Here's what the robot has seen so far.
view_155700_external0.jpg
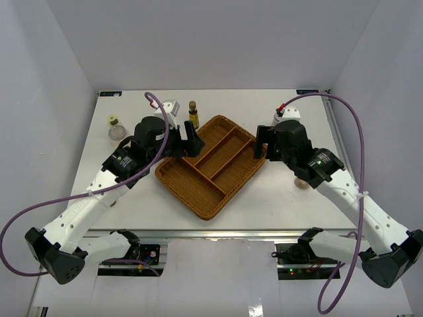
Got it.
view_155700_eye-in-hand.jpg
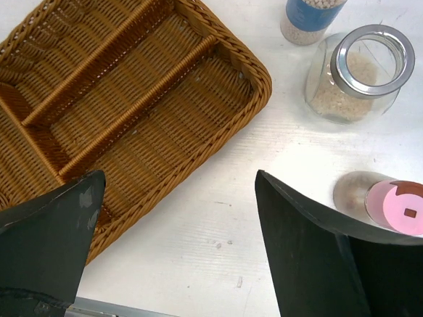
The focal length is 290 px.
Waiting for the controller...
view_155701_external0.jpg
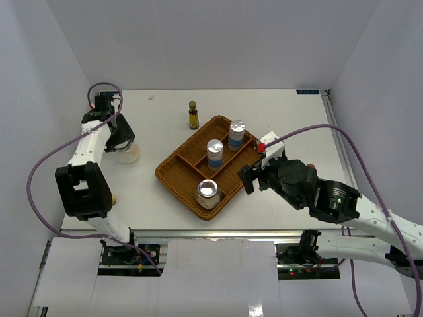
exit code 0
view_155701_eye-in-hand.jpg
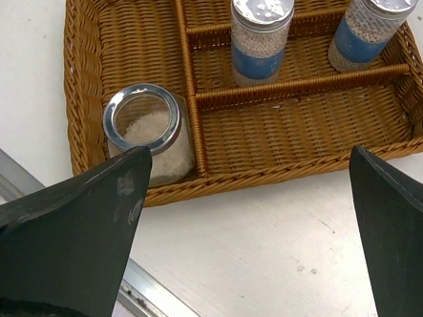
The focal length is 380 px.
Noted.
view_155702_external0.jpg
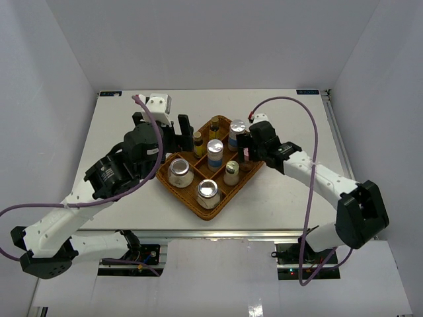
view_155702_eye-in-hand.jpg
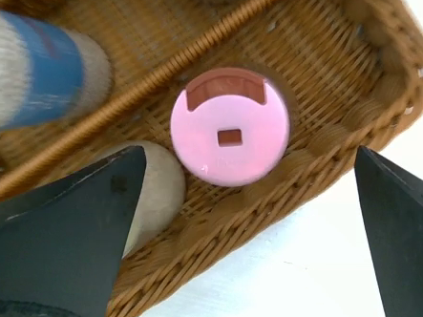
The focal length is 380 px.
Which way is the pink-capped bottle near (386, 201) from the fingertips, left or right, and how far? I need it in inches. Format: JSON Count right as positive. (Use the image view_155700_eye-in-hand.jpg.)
{"right_in": 7.0}
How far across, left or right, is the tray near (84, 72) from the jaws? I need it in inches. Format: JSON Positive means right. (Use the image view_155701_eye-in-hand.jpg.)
{"right_in": -7.8}
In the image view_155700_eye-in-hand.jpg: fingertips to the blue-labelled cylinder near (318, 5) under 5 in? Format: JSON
{"result": false}
